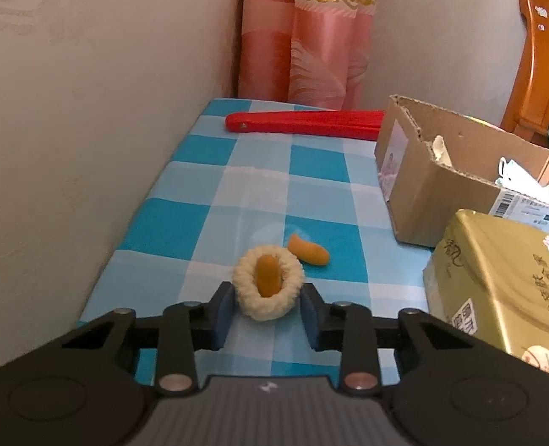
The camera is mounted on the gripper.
(1) How far does the camera sit from the spot at 413,64?
Solution: roughly 90.4 centimetres
(2) Find which of the spot at 467,149 and the spot at 498,299 lies farther from the camera.
Solution: the spot at 467,149
(3) If I drew a straight line from the spot at 224,79 to the spot at 298,151, how long would it be?
Solution: roughly 22.9 centimetres
(4) Can you tell me whether the spot at 224,79 or the spot at 334,167 is closer to the camera?
Solution: the spot at 334,167
(5) depth from camera for the spot at 298,151
Solution: roughly 30.4 centimetres
(6) Can you tell how far the spot at 425,365 is from the camera?
Solution: roughly 6.2 centimetres
